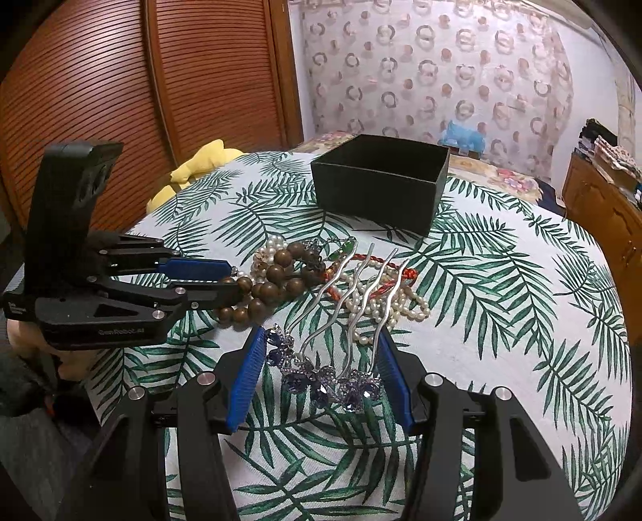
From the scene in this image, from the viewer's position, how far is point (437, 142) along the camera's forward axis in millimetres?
1675

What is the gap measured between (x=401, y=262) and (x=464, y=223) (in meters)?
0.103

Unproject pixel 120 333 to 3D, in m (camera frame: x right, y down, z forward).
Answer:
(-0.098, 0.031, 0.090)

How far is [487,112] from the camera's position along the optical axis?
1.279 m

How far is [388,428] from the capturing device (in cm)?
11.2

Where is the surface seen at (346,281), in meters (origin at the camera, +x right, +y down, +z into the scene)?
(0.021, 0.009, 0.192)

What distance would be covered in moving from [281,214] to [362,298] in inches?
5.99

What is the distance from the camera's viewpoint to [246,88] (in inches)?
37.61

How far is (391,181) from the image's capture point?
0.666 feet

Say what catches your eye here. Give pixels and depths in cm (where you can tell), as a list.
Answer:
- silver hair comb [323,388]: 10.1 cm
- bracelet [277,276]
- slatted wooden door [120,100]

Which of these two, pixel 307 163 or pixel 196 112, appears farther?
pixel 196 112

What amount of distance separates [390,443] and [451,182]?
0.328 m

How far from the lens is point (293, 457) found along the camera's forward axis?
106 mm

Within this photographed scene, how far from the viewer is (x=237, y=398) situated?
73mm

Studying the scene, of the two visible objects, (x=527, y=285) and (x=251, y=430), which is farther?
(x=527, y=285)

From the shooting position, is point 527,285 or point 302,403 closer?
point 302,403

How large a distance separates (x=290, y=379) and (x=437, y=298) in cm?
12.4

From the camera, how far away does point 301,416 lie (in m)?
0.124
